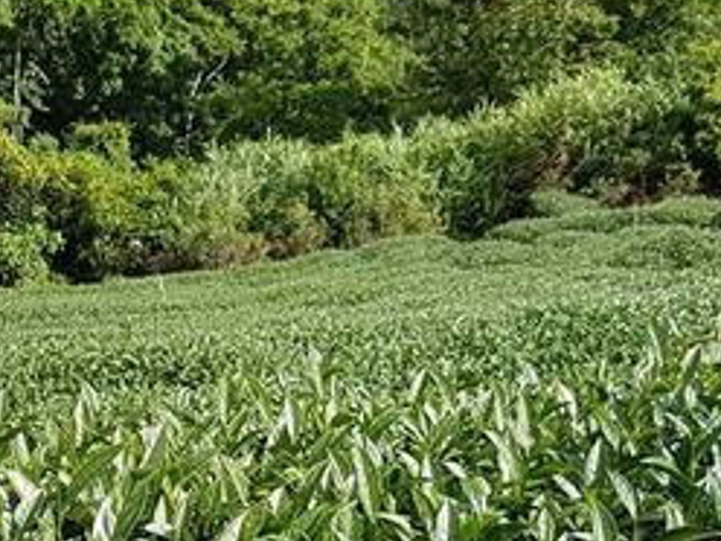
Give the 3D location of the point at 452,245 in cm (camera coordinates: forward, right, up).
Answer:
(1638, 116, 31)

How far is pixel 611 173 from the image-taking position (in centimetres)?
1896

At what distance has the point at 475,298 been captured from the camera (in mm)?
10417

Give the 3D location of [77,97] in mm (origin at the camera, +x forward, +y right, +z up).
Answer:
(32525, -7184, 4371)

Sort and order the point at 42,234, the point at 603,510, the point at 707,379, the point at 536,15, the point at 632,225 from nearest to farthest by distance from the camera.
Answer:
the point at 603,510
the point at 707,379
the point at 632,225
the point at 42,234
the point at 536,15

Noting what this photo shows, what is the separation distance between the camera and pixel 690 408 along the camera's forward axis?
252 centimetres

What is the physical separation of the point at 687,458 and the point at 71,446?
1179 millimetres

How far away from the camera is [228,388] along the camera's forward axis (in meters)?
3.06

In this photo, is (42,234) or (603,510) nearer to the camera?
(603,510)

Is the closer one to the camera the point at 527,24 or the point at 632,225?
the point at 632,225

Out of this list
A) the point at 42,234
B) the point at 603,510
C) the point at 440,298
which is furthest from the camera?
the point at 42,234

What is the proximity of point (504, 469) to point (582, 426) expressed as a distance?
289mm

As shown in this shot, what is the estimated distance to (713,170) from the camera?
60.0 ft

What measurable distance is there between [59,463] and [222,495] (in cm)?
45

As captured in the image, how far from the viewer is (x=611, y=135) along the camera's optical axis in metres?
19.1

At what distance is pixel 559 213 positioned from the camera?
1768 centimetres

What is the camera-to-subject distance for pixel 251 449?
258cm

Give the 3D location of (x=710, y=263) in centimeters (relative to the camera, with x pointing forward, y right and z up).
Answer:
(1234, 336, 7)

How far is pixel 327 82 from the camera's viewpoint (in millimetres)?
31768

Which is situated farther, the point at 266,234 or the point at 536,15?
the point at 536,15

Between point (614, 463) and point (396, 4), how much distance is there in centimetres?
4247

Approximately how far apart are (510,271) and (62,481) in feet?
36.9

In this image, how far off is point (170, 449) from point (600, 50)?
22.6 metres
